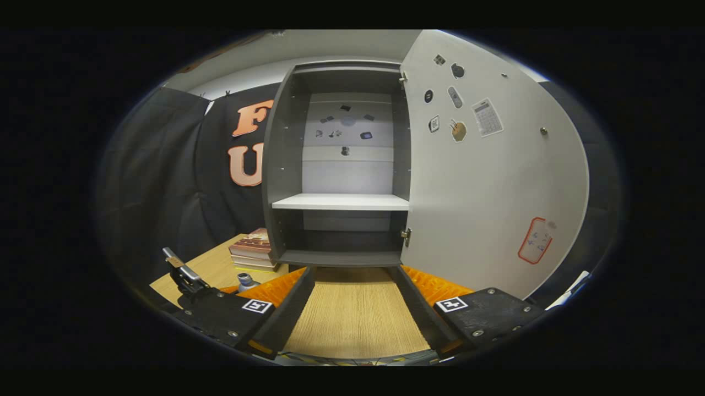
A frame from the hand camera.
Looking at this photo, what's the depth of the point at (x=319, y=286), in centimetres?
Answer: Roughly 54 cm
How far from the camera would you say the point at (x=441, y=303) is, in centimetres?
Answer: Roughly 7 cm
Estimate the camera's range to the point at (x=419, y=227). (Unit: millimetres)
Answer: Roughly 401 mm
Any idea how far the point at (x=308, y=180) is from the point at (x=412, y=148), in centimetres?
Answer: Roughly 50 cm
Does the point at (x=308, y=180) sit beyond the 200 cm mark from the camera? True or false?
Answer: False
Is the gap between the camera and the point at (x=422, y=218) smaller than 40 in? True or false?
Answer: True
